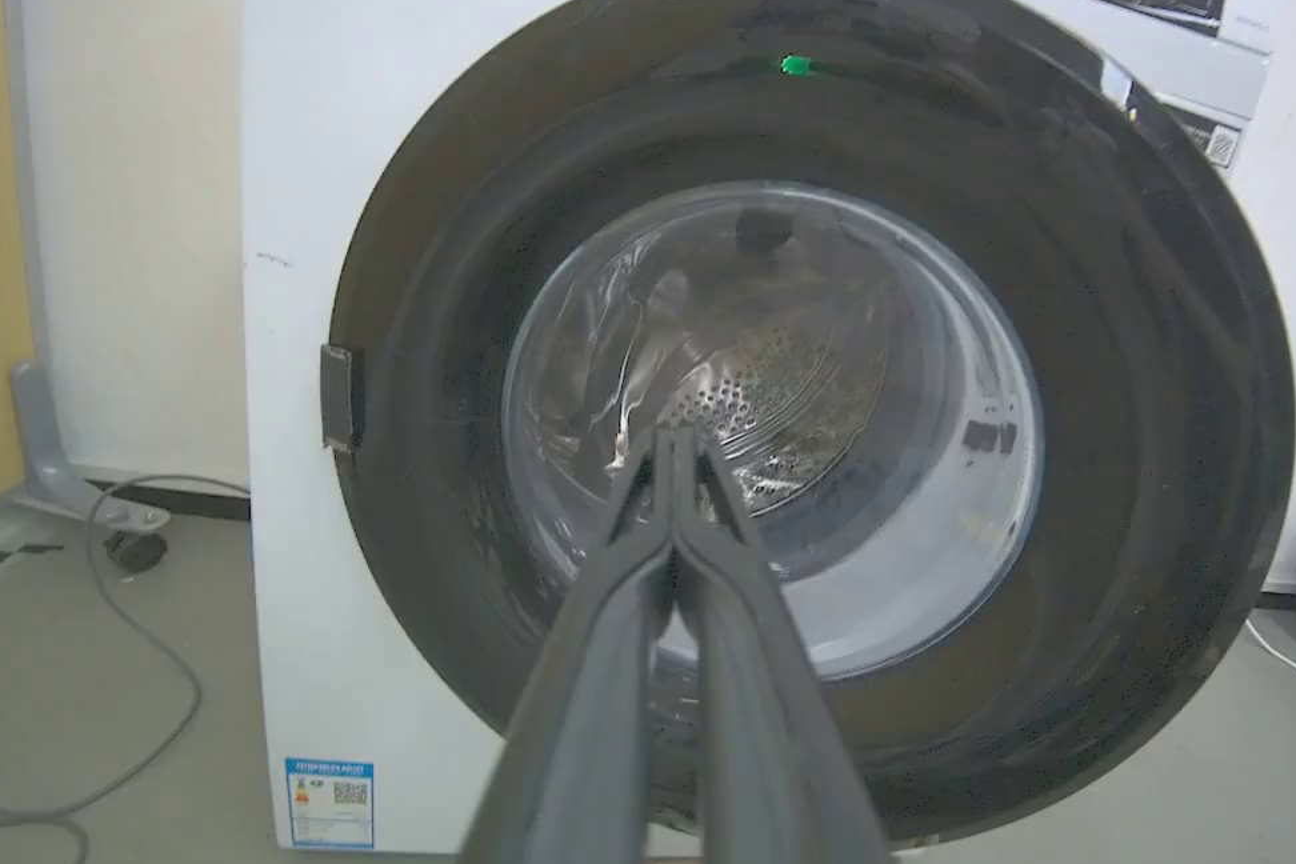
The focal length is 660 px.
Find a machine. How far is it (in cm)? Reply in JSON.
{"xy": [602, 227], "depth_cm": 38.1}
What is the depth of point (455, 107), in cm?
31.8
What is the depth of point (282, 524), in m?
0.427
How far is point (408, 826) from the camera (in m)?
0.546
